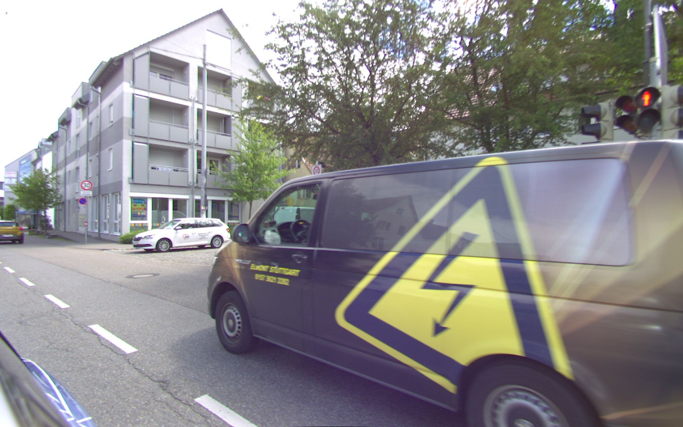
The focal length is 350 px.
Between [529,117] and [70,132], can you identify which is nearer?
[529,117]

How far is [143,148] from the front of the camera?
72.9 feet

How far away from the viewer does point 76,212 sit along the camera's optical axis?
3259 cm

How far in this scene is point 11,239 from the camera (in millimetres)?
22257

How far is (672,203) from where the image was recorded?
1619mm

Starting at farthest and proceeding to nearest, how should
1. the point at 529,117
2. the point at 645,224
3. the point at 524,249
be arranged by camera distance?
the point at 529,117, the point at 524,249, the point at 645,224

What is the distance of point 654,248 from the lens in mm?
1631

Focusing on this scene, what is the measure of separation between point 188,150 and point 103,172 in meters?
6.49

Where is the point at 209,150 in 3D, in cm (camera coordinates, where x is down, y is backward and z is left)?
(-429, -2528, 901)

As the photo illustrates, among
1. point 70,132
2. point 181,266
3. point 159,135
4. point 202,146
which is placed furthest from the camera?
point 70,132

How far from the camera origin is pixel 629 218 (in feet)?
5.61

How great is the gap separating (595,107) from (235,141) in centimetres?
2430

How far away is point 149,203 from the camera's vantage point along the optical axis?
22656 millimetres

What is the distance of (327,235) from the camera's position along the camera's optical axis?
323 centimetres

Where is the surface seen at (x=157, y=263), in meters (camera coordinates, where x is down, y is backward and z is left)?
(1.68, -11.98, 6.05)

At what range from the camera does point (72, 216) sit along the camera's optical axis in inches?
1307

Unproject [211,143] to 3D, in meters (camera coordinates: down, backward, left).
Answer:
(-4.75, -25.32, 8.88)

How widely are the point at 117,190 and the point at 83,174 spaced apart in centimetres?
1099

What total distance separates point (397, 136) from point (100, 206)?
80.1 ft

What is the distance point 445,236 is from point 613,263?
0.86 metres

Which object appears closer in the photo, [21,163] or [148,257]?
[148,257]

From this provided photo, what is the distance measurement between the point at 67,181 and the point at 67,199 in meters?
1.90

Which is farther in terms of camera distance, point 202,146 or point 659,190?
point 202,146
